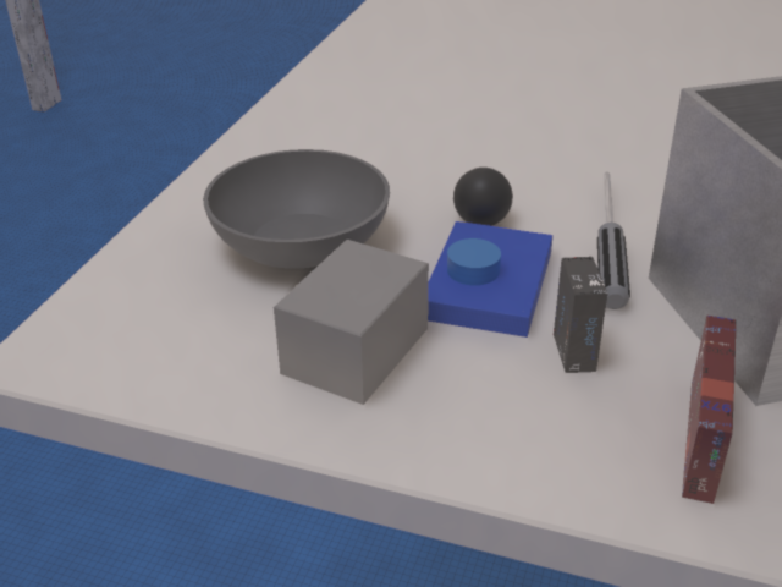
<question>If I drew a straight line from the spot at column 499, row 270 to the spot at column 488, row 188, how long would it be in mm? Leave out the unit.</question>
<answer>72</answer>
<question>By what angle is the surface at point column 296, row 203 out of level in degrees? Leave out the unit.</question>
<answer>37</answer>
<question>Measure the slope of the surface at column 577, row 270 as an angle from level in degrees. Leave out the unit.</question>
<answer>0</answer>
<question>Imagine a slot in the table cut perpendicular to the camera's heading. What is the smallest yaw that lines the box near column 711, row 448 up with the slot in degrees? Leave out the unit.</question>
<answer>73</answer>
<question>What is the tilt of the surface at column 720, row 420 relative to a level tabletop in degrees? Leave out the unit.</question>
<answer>0</answer>
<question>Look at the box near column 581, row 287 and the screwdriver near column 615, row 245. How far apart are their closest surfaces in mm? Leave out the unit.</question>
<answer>26</answer>
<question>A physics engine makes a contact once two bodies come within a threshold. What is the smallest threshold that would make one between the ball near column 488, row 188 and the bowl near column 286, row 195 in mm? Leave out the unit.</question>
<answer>47</answer>
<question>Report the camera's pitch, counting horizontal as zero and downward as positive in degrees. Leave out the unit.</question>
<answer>36</answer>
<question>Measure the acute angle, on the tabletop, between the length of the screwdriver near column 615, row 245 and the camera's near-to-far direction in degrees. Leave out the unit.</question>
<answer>9</answer>
